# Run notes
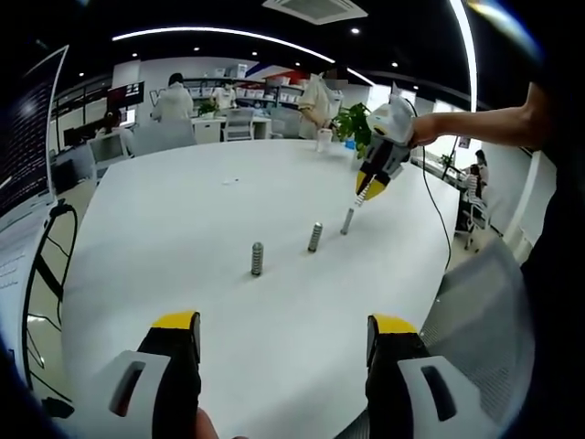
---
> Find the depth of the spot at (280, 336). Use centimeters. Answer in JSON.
{"answer_cm": 20.9}
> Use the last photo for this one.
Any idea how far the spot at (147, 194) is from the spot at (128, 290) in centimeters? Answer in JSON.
{"answer_cm": 33.7}
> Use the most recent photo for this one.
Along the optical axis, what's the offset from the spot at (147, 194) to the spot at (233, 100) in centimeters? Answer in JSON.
{"answer_cm": 329.7}
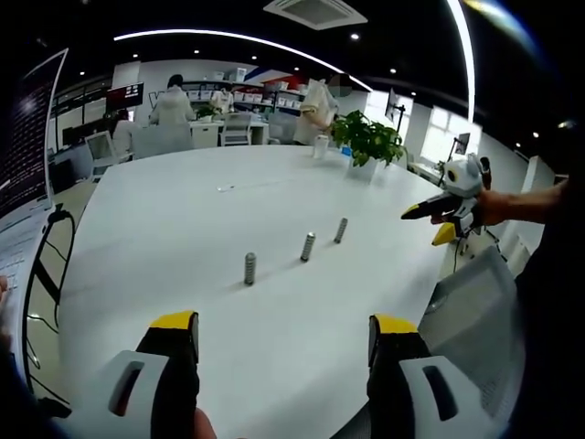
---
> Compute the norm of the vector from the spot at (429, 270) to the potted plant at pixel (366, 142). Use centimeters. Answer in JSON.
{"answer_cm": 64.3}
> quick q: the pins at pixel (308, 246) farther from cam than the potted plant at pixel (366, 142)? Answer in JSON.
{"answer": false}
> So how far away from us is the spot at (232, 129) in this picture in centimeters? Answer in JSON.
{"answer_cm": 273.2}
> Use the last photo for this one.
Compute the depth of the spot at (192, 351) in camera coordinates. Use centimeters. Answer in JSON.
{"answer_cm": 7.0}
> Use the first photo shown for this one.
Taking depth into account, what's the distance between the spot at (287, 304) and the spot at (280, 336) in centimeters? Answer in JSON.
{"answer_cm": 5.1}
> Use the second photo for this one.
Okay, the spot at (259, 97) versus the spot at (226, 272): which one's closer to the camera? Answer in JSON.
{"answer": "spot at (226, 272)"}
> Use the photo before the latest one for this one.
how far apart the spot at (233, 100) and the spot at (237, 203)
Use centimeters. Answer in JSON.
{"answer_cm": 458.7}
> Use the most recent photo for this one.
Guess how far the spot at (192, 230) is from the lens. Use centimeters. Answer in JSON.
{"answer_cm": 37.2}
